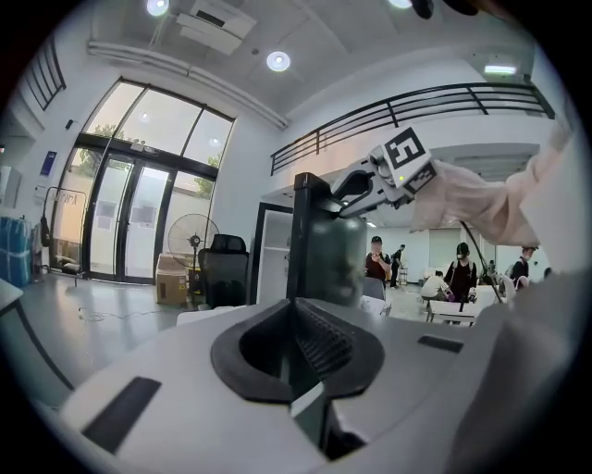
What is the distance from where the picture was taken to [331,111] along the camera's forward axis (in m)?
2.633

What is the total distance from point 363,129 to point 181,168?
3.789 m

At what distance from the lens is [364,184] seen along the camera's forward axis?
27.5 cm

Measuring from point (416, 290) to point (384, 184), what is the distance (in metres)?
5.907

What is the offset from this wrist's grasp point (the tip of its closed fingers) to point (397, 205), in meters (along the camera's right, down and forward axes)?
(0.172, -0.102, 0.100)

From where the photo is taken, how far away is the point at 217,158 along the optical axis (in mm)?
3023

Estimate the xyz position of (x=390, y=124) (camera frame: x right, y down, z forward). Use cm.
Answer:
(157.7, -178.0, 167.4)

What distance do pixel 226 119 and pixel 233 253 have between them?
409.0 cm

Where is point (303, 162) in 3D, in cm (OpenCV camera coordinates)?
(19.2, -148.5, 276.0)

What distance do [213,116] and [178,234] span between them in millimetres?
3407

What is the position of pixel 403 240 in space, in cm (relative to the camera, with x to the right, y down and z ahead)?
(448.4, 31.2, 488.8)

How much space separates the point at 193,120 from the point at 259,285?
14.196 feet

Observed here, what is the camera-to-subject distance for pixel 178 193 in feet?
7.962

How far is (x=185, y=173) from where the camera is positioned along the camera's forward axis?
2.506 meters

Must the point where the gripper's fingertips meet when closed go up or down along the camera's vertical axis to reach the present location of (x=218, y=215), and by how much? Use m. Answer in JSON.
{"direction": "up", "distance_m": 0.447}

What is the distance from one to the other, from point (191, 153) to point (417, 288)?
318.96 inches

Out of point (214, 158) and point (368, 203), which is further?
point (214, 158)

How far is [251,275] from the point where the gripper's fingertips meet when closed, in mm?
339

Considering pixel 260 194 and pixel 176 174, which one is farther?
pixel 260 194

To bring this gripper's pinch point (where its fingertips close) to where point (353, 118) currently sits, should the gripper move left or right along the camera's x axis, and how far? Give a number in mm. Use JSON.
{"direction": "right", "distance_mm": 1170}

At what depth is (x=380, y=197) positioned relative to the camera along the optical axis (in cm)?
21.6

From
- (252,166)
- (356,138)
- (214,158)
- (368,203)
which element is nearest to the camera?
(368,203)

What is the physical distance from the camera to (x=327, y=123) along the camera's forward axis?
2.574 meters

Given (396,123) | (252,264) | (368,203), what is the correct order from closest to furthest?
1. (368,203)
2. (252,264)
3. (396,123)

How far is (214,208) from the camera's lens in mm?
2841

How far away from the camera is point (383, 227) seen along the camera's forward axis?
5340mm

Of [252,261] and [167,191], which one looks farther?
[167,191]
